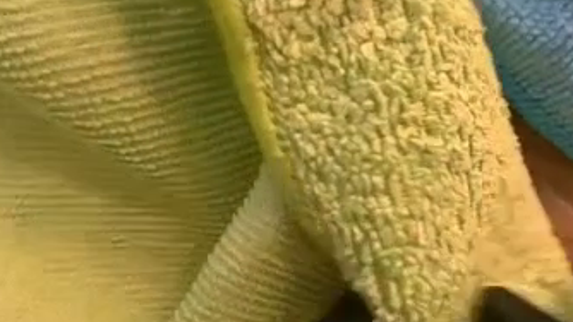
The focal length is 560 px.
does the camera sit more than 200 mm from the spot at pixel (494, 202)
no
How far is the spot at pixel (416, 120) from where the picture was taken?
Somewhere near 84 mm.
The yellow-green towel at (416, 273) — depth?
Around 85 mm.
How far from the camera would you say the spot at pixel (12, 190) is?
It's roughly 103 mm from the lens.
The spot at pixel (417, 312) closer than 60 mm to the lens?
no
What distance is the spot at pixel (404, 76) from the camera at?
84 mm.
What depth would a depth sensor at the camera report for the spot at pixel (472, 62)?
Roughly 86 mm from the viewpoint.
